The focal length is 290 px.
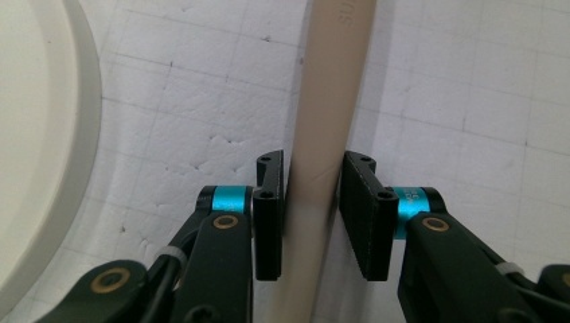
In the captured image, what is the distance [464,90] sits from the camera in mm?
115

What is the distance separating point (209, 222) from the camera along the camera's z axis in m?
0.066

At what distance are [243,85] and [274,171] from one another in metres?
0.049

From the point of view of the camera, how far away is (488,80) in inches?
4.56

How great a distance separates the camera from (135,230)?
109 millimetres

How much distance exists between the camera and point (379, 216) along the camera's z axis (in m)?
0.068

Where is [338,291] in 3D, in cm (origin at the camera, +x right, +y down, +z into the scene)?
(1.9, 4.7, 10.5)

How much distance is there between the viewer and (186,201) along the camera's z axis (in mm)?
110

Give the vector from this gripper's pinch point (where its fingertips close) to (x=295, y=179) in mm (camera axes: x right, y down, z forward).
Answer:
(-7, -2, -26)

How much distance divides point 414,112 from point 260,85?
6.2cm

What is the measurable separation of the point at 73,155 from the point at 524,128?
17.1 centimetres

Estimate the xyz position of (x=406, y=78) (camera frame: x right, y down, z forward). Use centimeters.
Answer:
(4.9, -3.3, 11.6)

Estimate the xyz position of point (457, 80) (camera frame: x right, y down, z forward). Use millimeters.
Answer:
(69, -33, 116)

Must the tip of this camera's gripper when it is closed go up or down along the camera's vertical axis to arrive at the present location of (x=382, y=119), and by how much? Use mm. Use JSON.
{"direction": "up", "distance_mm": 24}

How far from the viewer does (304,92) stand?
0.090 meters

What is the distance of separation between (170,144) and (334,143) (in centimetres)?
6.5

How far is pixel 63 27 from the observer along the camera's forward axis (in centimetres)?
10.9

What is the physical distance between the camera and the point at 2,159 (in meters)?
0.102

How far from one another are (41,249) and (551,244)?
18.4cm

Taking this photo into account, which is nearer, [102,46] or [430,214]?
[430,214]

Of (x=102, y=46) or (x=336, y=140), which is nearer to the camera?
(x=336, y=140)

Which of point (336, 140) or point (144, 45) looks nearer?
point (336, 140)

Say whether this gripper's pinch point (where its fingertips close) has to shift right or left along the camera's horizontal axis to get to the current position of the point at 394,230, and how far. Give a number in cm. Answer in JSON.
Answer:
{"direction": "right", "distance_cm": 1.7}

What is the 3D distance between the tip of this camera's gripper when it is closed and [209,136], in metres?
0.043
